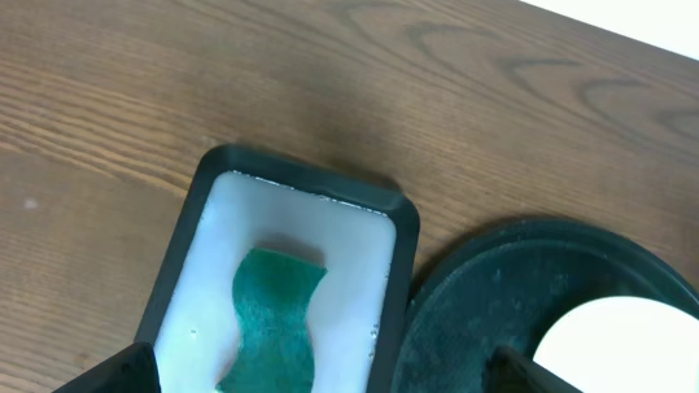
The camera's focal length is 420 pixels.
forward TCP travel left to the green sponge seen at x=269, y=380 - 0.151 m
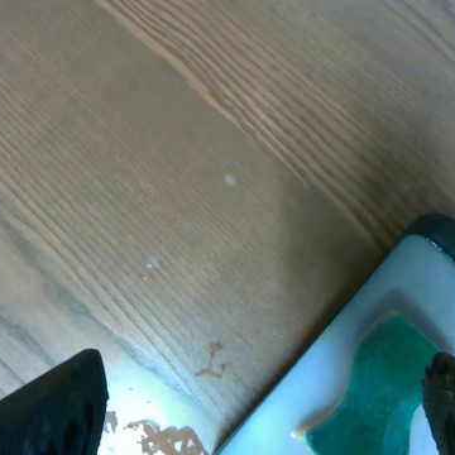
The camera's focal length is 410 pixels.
forward TCP travel left to the green sponge - 0.117 m
